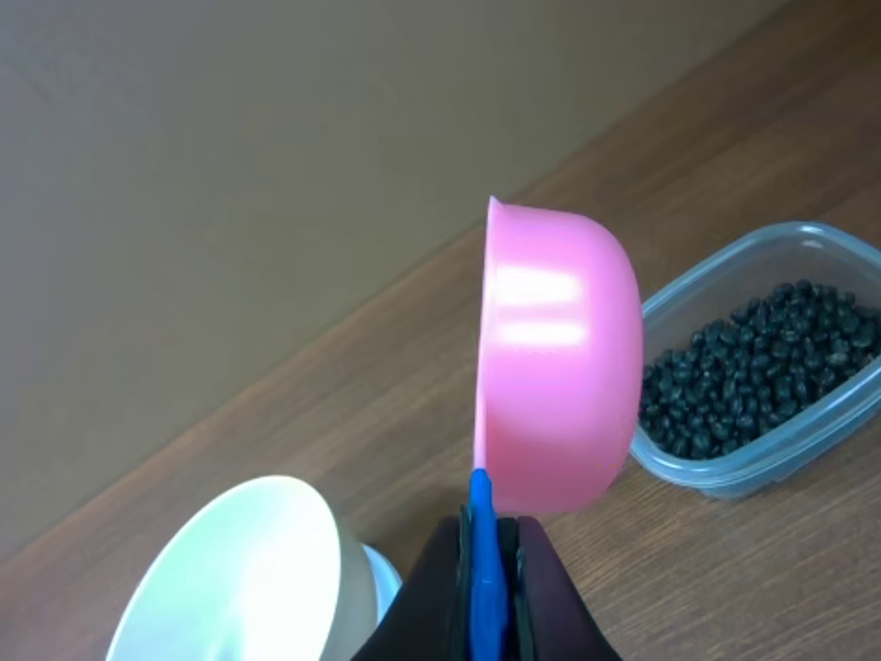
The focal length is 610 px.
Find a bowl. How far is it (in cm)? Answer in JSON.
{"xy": [256, 568], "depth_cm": 39.8}
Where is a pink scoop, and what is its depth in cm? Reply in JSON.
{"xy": [554, 354], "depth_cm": 9.7}
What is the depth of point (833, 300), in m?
0.334
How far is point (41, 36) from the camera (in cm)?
41.4
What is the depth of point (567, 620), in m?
0.062
